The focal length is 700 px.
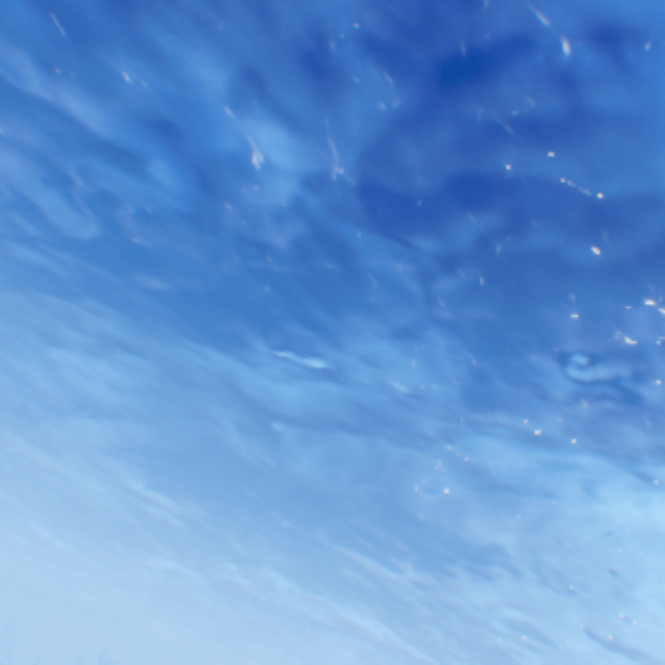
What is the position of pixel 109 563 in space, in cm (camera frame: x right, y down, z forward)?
(-1355, 1440, 4626)

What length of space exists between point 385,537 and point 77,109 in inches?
616

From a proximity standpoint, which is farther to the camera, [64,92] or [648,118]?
[64,92]

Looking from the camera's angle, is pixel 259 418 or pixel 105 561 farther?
pixel 105 561

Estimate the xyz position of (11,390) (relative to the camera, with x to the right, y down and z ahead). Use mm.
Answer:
(-10288, 1832, 24466)

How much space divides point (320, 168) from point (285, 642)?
1657 inches

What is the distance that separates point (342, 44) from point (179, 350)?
10182mm

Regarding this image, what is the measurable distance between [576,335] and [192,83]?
6.78 m

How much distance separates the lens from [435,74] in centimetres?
798

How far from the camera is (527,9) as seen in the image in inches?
271

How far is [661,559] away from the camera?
15.6 m

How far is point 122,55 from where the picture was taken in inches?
391

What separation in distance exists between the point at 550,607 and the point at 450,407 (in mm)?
11104

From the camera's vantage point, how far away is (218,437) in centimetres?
2059

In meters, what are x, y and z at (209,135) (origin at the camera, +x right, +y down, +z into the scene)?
(-1.74, -2.92, 10.49)

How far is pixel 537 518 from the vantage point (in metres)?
16.5

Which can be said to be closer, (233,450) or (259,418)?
(259,418)

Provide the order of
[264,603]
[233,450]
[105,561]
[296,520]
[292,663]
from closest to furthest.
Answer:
[233,450] < [296,520] < [264,603] < [105,561] < [292,663]

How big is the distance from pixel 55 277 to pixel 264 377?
5.10 meters

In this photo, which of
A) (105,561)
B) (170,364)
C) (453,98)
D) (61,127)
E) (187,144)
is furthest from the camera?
(105,561)

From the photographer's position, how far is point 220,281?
44.9 ft

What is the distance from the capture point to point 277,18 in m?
8.33

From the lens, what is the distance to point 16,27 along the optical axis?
34.1ft
